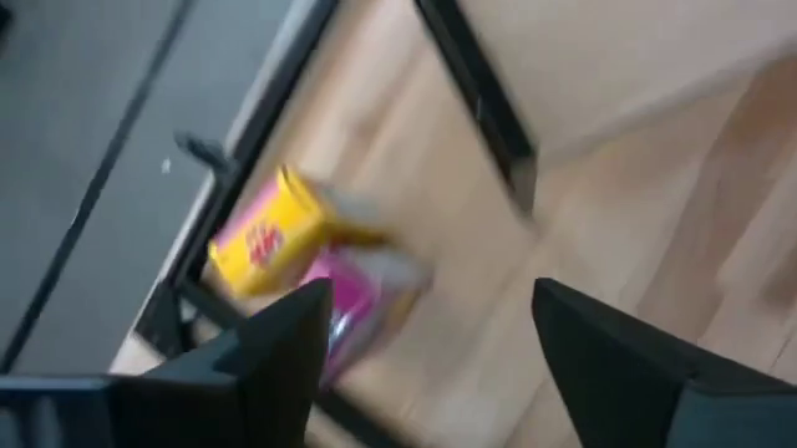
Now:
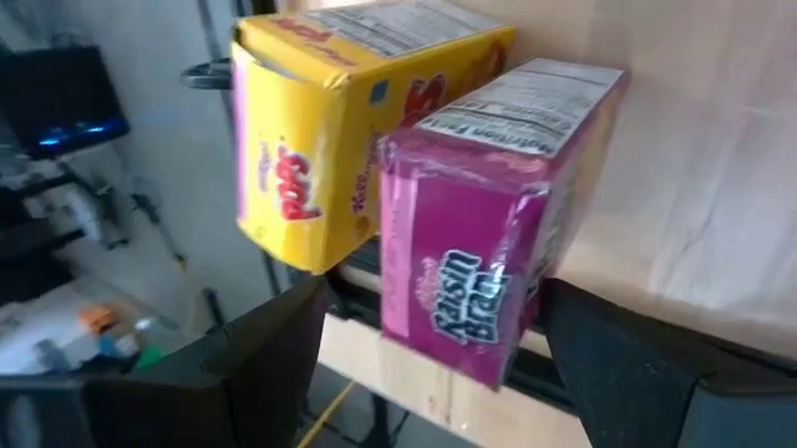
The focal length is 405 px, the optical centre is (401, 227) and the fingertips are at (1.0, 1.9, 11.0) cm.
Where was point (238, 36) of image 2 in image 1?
[285, 173]
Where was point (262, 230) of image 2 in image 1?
[225, 260]
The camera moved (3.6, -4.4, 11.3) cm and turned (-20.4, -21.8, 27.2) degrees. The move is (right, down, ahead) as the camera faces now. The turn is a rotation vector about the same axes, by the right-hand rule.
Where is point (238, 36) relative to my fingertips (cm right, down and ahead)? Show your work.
In image 1: (285, 173)
Lens distortion: small
Without the rotation = (285, 173) rotated by (20.4, 21.8, -27.2) degrees = (387, 51)
Disparity in x = 387 - 238 = 149 px
Pixels from centre = 387 - 401 = -14 px
Depth = (focal length * move right - pixels from centre * move ahead) / disparity = (405 * 3.6 - (-14) * 11.3) / 149 = (1458 - (-158.2)) / 149 = 1616.2 / 149 = 10.8 cm
Right of the camera = (x - centre x) * depth / focal length = (238 - 401) * 10.8 / 405 = -4.3 cm
Down from the camera = (y - centre y) * depth / focal length = (36 - 227) * 10.8 / 405 = -5.1 cm
From the fingertips = (right, down, depth) - fingertips = (-4.3, -5.1, 10.8) - (1.0, 1.9, 11.0) = (-5.3, -7.0, -0.2) cm
Is that point where the fingertips would close? no
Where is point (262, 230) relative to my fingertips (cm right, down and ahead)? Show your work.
In image 1: (225, 260)
Lens distortion: small
Without the rotation = (225, 260) rotated by (20.4, 21.8, -27.2) degrees = (383, 157)
Disparity in x = 383 - 262 = 121 px
Pixels from centre = 383 - 401 = -18 px
Depth = (focal length * move right - pixels from centre * move ahead) / disparity = (405 * 3.6 - (-18) * 11.3) / 121 = (1458 - (-203.4)) / 121 = 1661.4 / 121 = 13.7 cm
Right of the camera = (x - centre x) * depth / focal length = (262 - 401) * 13.7 / 405 = -4.7 cm
Down from the camera = (y - centre y) * depth / focal length = (230 - 227) * 13.7 / 405 = 0.1 cm
From the fingertips = (right, down, depth) - fingertips = (-4.7, 0.1, 13.7) - (1.0, 1.9, 11.0) = (-5.7, -1.8, 2.7) cm
Is that point where the fingertips would close? no
